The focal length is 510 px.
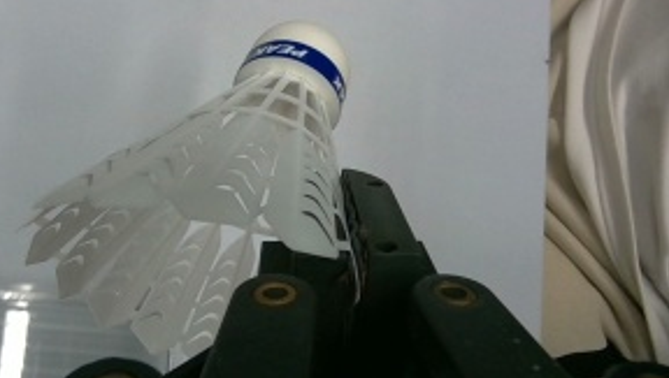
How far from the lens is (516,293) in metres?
0.282

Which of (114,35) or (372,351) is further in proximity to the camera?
(114,35)

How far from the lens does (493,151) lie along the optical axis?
29.0 cm

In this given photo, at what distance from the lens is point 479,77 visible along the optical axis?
295 mm

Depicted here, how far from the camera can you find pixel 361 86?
0.280m

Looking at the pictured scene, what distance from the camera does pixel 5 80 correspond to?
0.788ft

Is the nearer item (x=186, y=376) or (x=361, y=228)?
(x=186, y=376)

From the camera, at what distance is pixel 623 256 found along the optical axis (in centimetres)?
33.5

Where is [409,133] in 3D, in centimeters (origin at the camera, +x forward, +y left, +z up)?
(28.2, -4.1, 3.0)

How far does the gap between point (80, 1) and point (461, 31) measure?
0.688 ft

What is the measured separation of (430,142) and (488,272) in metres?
0.077

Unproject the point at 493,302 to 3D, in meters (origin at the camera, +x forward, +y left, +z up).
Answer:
(0.075, -0.023, -0.016)

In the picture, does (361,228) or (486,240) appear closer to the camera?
(361,228)

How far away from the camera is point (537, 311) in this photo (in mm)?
283

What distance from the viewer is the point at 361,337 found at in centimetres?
8.3

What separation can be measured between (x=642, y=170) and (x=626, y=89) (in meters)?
0.052

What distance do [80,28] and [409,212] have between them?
0.199 meters

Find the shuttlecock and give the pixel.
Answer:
(224,198)
